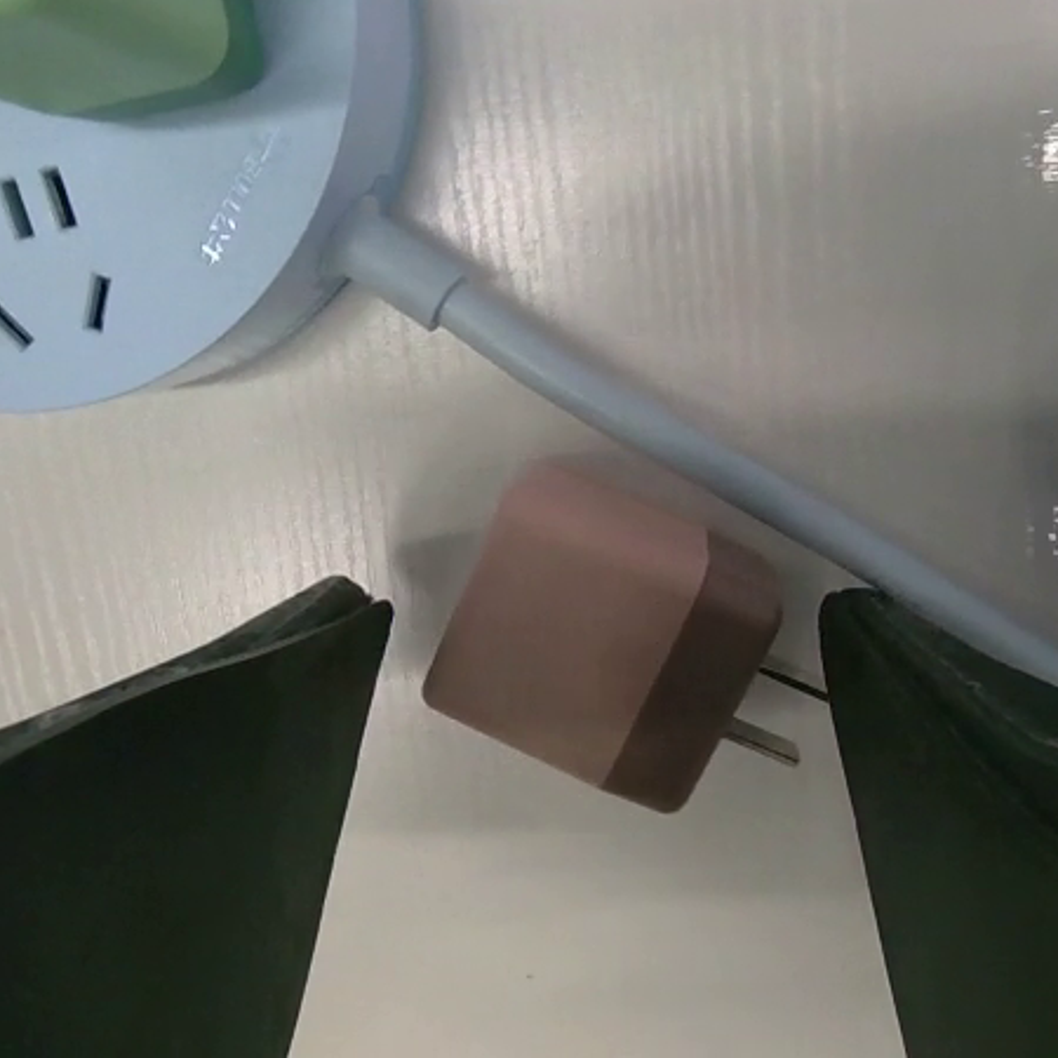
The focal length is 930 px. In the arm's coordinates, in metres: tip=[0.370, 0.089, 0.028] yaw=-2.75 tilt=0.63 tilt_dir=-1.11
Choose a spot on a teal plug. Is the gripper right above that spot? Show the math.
Teal plug: at (59, 22)
Where the gripper would land: (599, 602)
Offset right in the picture ≈ -0.044 m
Offset up in the picture ≈ 0.074 m
Picture right, in the arm's axes = (cos(yaw), sin(yaw)) = (cos(-2.75), sin(-2.75)) = (-0.924, -0.382)
Picture up, in the arm's axes = (-sin(yaw), cos(yaw)) = (0.382, -0.924)
Move = offset right × picture right + offset up × picture up = -0.044 × (-0.924, -0.382) + 0.074 × (0.382, -0.924) = (0.069, -0.052) m
Target = tip + move = (0.370, 0.089) + (0.069, -0.052) = (0.439, 0.037) m
Distance to move = √(0.069² + (-0.052)²) = 0.086 m
Lined up (within 0.02 m)? 0.086 ≥ 0.02, so no
